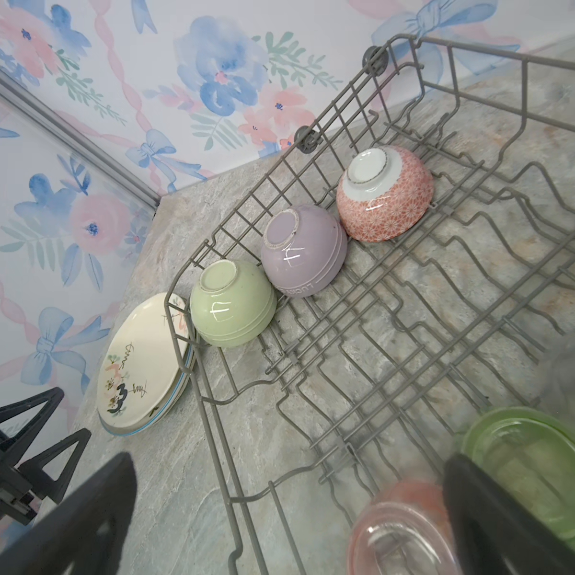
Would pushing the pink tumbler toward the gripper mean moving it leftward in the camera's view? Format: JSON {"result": "yes"}
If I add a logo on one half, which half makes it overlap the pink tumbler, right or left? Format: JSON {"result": "right"}
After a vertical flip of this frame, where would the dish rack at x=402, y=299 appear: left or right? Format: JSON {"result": "right"}
